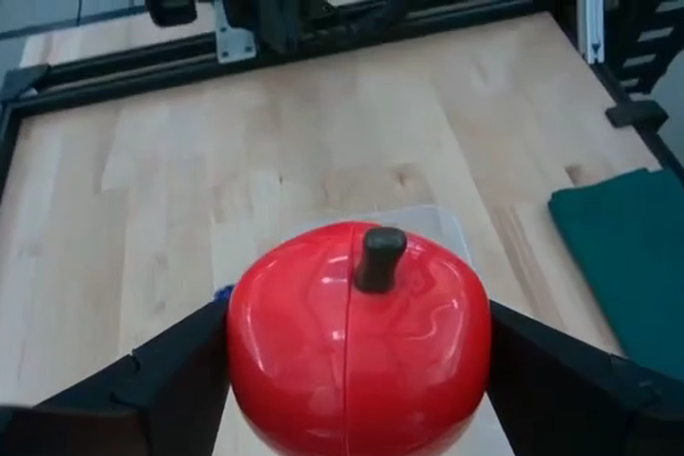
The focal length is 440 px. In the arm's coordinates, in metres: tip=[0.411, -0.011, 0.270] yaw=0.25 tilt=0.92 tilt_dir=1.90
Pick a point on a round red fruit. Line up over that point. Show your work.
Round red fruit: pixel (358, 343)
Going straight down, the gripper lands at: (361, 323)
Error right in the picture ≈ -0.001 m
Error up in the picture ≈ -0.016 m
Picture right, in the arm's axes = (cos(yaw), sin(yaw)) = (cos(0.25), sin(0.25)) = (0.969, 0.247)
Picture up, in the arm's axes = (-sin(yaw), cos(yaw)) = (-0.247, 0.969)
Move = error right × picture right + error up × picture up = -0.001 × (0.969, 0.247) + (-0.016) × (-0.247, 0.969) = (0.003, -0.016) m
Target = tip + move = (0.411, -0.011) + (0.003, -0.016) = (0.414, -0.027) m
Distance to move = √(0.003² + (-0.016)²) = 0.016 m
Lined up before the move (within 0.02 m)? 0.016 < 0.02, so yes
